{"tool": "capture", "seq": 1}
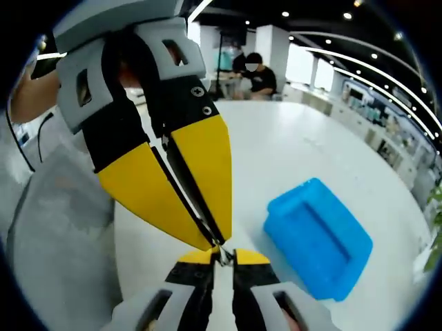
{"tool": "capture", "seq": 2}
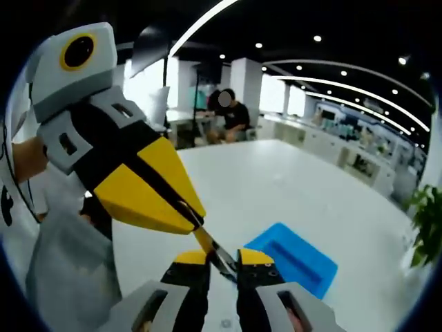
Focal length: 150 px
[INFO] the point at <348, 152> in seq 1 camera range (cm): 43.1
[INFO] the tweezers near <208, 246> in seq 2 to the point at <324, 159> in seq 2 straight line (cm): 264.2
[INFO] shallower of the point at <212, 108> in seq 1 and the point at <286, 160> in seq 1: point at <212, 108> in seq 1
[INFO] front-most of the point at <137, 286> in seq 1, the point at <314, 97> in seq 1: point at <137, 286> in seq 1
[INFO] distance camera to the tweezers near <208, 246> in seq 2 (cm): 8.0
